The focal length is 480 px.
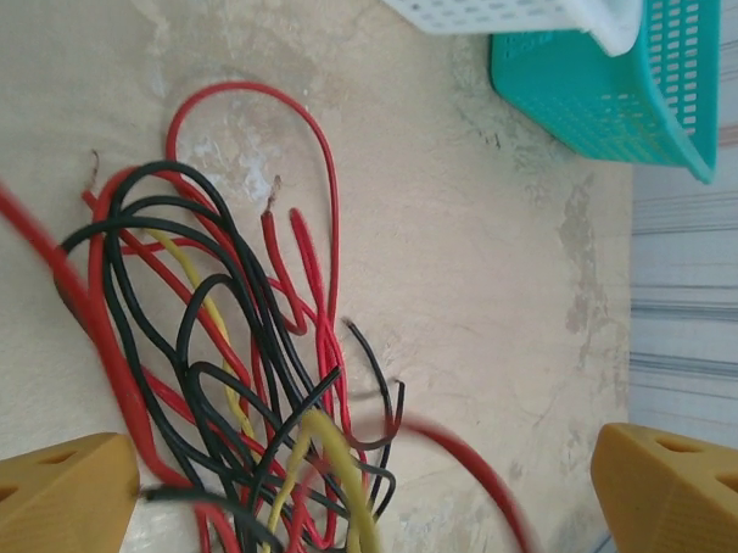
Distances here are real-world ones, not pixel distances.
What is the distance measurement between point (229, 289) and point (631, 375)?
2.164 ft

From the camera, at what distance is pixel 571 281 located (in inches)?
18.20

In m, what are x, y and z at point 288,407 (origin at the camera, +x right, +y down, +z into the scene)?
(-0.035, 0.057, 0.206)

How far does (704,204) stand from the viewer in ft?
2.062

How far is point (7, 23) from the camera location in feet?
0.437

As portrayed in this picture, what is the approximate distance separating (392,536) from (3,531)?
0.239 m

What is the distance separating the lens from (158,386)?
0.532 feet

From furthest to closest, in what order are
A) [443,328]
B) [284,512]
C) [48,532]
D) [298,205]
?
[443,328] > [298,205] > [284,512] > [48,532]

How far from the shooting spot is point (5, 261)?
13.3 centimetres

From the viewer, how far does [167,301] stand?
0.169 meters

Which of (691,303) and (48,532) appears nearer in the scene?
(48,532)

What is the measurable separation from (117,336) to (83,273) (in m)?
0.024

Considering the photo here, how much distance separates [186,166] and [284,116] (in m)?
0.057

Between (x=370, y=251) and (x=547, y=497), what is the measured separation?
1.027 feet

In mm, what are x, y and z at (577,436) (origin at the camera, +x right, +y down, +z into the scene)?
(209, 160, 478)

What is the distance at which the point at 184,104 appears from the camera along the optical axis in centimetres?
17.1

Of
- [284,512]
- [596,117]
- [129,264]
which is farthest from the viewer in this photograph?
[596,117]

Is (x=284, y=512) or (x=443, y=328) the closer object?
(x=284, y=512)

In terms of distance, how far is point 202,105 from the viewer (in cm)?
17.9

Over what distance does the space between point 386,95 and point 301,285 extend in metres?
0.118

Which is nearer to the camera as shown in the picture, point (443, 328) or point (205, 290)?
point (205, 290)

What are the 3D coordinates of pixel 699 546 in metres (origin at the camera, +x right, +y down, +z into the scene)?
(0.045, 0.037, 0.066)

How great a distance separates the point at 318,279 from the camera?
22.0 centimetres
